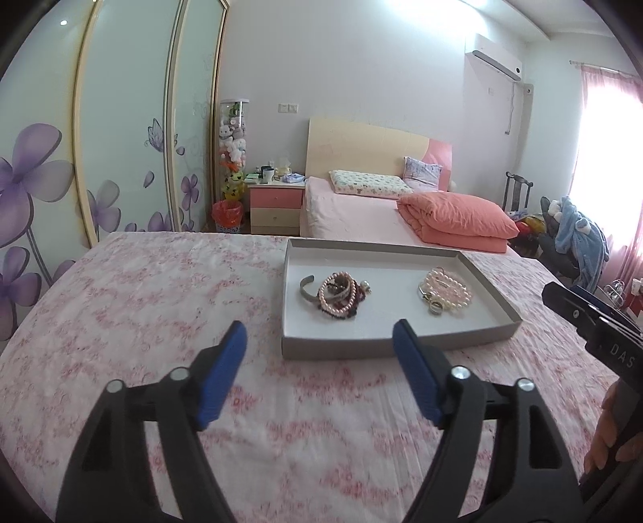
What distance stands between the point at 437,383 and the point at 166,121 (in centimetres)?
165.1

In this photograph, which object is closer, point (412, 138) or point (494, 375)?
point (494, 375)

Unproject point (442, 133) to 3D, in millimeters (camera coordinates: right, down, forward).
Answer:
(1262, -1332, 2085)

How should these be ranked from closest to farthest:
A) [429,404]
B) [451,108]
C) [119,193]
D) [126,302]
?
1. [429,404]
2. [126,302]
3. [119,193]
4. [451,108]

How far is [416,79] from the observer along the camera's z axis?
1786mm

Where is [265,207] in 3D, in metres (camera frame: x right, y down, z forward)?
(-0.456, -0.454, 1.991)

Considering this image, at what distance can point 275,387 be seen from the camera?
20.5cm

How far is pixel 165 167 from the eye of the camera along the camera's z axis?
1.209m

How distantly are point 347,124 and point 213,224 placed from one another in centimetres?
152.6

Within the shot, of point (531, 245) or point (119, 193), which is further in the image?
point (531, 245)

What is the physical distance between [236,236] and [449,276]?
0.399m

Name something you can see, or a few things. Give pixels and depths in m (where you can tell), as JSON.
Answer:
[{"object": "bedside cabinet", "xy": [275, 204], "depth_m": 1.984}, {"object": "pink bed", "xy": [361, 217], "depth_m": 1.471}, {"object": "floral cloth", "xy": [140, 305], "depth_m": 0.261}, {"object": "shallow white tray", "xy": [386, 346], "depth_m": 0.231}, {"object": "sliding wardrobe", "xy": [120, 141]}, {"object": "silver cuff", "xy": [306, 287], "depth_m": 0.339}]

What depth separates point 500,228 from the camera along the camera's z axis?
3.876ft

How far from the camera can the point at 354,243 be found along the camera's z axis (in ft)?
1.332

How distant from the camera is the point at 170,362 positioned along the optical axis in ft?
0.672

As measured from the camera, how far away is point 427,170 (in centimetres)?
208.3

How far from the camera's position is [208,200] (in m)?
2.071

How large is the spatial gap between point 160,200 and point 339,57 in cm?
191.0
